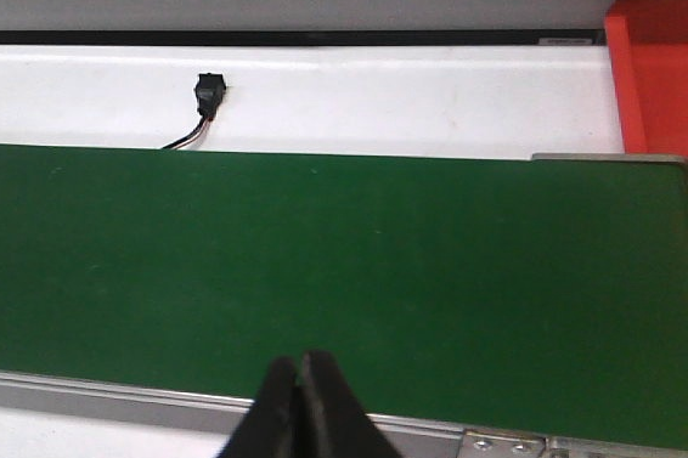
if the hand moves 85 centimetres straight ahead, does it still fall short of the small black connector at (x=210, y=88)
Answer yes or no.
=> No
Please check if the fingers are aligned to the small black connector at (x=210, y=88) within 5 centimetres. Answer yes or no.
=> No
